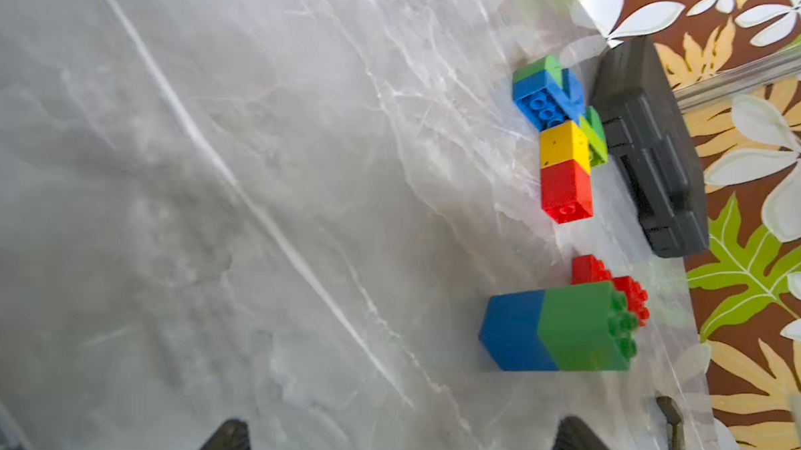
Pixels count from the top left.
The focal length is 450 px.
Input: In a list sorted by increasing x-coordinate, would an object exactly at the image centre come after or before the square blue brick located at x=545, y=103?
Output: before
Input: Viewing the camera frame through a mirror by mistake, on which side of the gripper would the square blue brick located at x=545, y=103 seem to be, right or left?
Output: left
Input: If two balls were rolled at equal speed straight from the camera, one to the green brick located at x=585, y=322 and one to the square blue brick located at x=545, y=103, which object would be hit later, the square blue brick located at x=545, y=103 or the green brick located at x=585, y=322?
Output: the square blue brick
Input: Splitting the image down the middle, would the right piece hold more or less of the green brick located at x=585, y=322 than the left piece?
Output: more
